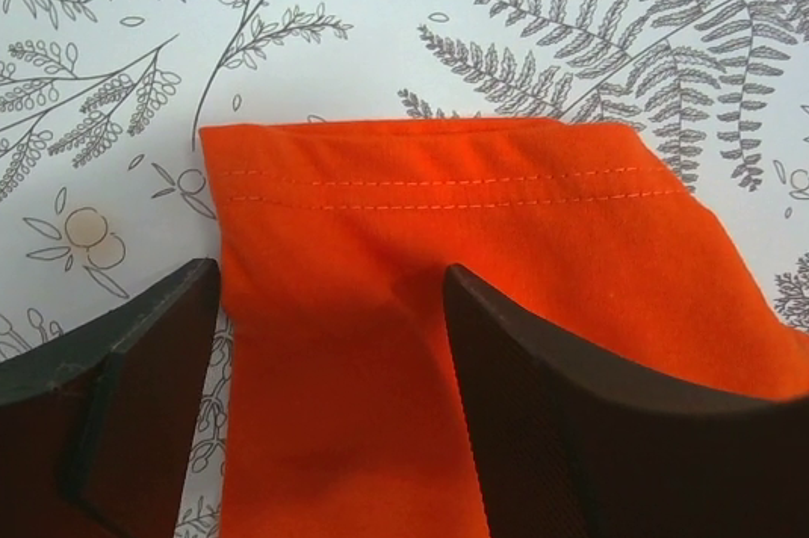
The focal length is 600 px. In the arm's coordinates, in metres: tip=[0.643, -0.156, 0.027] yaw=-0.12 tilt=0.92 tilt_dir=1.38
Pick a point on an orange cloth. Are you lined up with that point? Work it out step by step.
Orange cloth: pixel (345, 219)
Going straight down, the gripper lands at: (325, 275)
Gap right in the picture ≈ 0.005 m
Gap up in the picture ≈ 0.014 m
Picture right, in the arm's axes = (cos(yaw), sin(yaw)) = (cos(-0.12), sin(-0.12)) = (0.993, -0.120)
Picture up, in the arm's axes = (-sin(yaw), cos(yaw)) = (0.120, 0.993)
Move = gap right * picture right + gap up * picture up = 0.005 * (0.993, -0.120) + 0.014 * (0.120, 0.993) = (0.007, 0.013) m
Goal = tip + move = (0.643, -0.156) + (0.007, 0.013) = (0.650, -0.143) m
Distance to move = sqrt(0.007^2 + 0.013^2) = 0.015 m
Lined up (within 0.02 m)? 0.015 < 0.02, so yes
